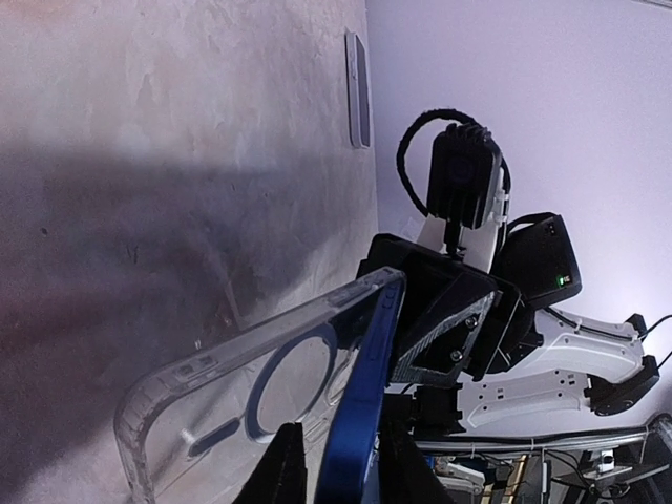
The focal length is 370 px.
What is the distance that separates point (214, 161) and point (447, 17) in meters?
0.67

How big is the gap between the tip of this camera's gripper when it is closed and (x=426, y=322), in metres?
0.08

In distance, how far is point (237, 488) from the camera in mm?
166

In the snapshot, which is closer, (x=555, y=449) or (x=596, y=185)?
(x=596, y=185)

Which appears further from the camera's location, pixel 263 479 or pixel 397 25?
pixel 397 25

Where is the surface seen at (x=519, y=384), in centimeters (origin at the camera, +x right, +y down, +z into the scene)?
(27.8, 20.2, 49.7)

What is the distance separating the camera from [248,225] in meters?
0.19

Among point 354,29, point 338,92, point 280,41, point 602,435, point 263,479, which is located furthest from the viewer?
point 602,435

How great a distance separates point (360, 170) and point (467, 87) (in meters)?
0.32

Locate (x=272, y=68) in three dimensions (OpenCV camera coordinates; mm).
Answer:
(-41, -116, 213)

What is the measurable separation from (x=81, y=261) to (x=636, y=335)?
21.71 inches

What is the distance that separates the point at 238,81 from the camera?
17.5 centimetres

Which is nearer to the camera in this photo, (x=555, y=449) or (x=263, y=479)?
(x=263, y=479)

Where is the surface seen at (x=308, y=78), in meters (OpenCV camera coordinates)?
(-0.024, -0.143, 0.282)

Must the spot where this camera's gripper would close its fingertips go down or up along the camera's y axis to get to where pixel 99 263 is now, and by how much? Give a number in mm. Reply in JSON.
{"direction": "up", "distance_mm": 48}

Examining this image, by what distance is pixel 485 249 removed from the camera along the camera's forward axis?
20.9 cm

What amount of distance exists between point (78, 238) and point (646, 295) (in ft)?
2.95

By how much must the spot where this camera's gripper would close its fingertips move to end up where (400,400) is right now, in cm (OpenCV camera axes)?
(9.7, 18.0, 44.9)

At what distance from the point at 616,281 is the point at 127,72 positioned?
0.83 metres

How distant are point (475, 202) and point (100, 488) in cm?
20.4

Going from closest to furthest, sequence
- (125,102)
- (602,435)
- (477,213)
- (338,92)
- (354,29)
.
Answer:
(125,102)
(477,213)
(338,92)
(354,29)
(602,435)

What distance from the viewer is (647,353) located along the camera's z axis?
0.61 meters

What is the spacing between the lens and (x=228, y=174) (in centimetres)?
17.1

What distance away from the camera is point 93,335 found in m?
0.09

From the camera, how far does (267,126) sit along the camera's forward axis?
211 mm

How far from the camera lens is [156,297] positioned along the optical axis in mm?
122

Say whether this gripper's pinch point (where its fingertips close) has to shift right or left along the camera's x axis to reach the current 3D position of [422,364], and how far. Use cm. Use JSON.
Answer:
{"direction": "right", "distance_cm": 4.0}
